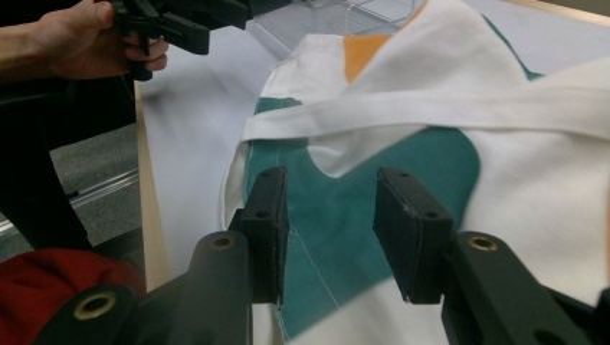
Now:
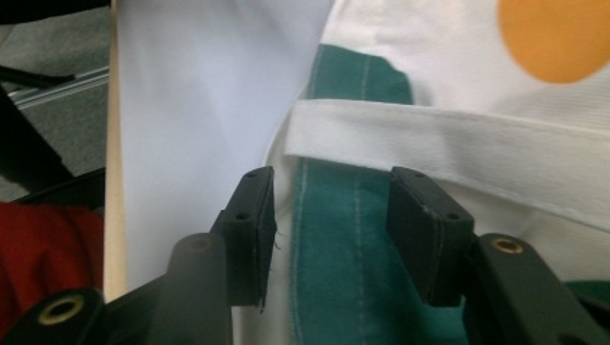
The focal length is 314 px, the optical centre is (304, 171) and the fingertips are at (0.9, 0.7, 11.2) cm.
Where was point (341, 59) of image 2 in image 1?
[270, 103]
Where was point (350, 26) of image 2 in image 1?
[275, 88]
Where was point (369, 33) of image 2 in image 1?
[285, 89]
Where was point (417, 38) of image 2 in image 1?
[309, 87]
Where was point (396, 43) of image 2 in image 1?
[299, 91]
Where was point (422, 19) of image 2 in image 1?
[310, 79]
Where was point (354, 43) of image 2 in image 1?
[277, 95]
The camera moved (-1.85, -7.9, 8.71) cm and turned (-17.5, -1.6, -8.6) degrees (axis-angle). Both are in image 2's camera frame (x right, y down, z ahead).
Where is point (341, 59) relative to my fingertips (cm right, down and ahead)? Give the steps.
Match in image 1: (270, 103)
Lens distortion: small
Corrected for the turn = (270, 103) rotated by (17.5, 1.6, 8.6) degrees = (295, -12)
Disparity in y = -12 − 59 = -71 px
Pixels from centre = -12 − 171 = -183 px
Depth = (focal length × move down − pixels from centre × move ahead) / disparity = (314 × (-7.9) − (-183) × 8.71) / (-71) = (-2480.6 − (-1593.93)) / (-71) = -886.67 / (-71) = 12.5 cm
Right of the camera = (x − centre x) × depth / focal length = (341 − 304) × 12.5 / 314 = 1.5 cm
Down from the camera = (y − centre y) × depth / focal length = (59 − 171) × 12.5 / 314 = -4.5 cm
Offset = (right, down, depth) − fingertips = (1.5, -4.5, 12.5) − (0.9, 0.7, 11.2) = (0.6, -5.2, 1.3) cm
If I closed now, would that point be between the fingertips? no
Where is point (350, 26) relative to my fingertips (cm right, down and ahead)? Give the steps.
Match in image 1: (275, 88)
Lens distortion: small
Corrected for the turn = (275, 88) rotated by (17.5, 1.6, 8.6) degrees = (303, -30)
Disparity in y = -30 − 26 = -56 px
Pixels from centre = -30 − 171 = -201 px
Depth = (focal length × move down − pixels from centre × move ahead) / disparity = (314 × (-7.9) − (-201) × 8.71) / (-56) = (-2480.6 − (-1750.71)) / (-56) = -729.89 / (-56) = 13.0 cm
Right of the camera = (x − centre x) × depth / focal length = (350 − 304) × 13.0 / 314 = 1.9 cm
Down from the camera = (y − centre y) × depth / focal length = (26 − 171) × 13.0 / 314 = -6.0 cm
Offset = (right, down, depth) − fingertips = (1.9, -6.0, 13.0) − (0.9, 0.7, 11.2) = (1.0, -6.7, 1.8) cm
If I closed now, would that point be between the fingertips? no
